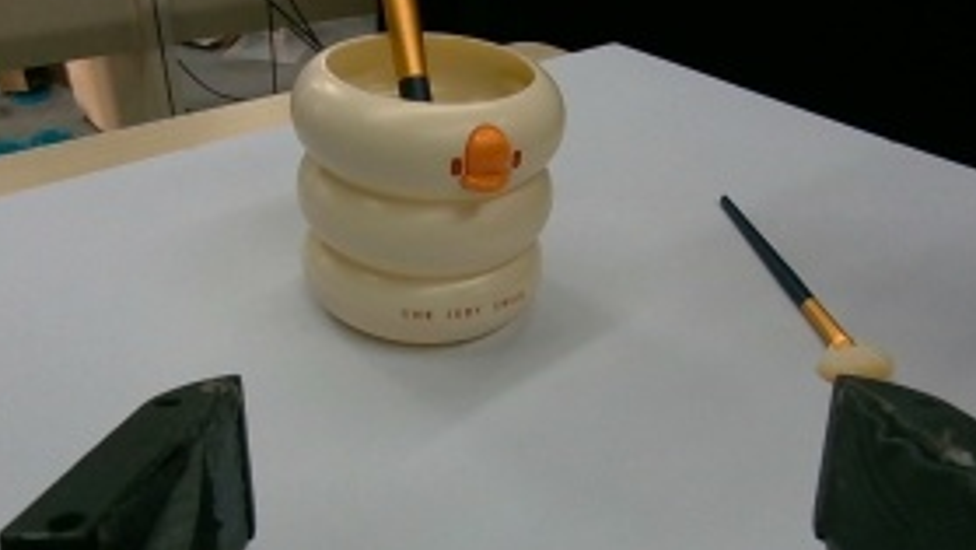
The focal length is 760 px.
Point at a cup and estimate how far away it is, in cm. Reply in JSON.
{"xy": [421, 176], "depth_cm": 25.8}
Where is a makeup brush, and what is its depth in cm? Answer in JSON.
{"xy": [855, 355], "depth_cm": 32.4}
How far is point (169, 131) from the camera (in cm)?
51.3
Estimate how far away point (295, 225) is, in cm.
38.3
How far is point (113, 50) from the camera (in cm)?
155.3
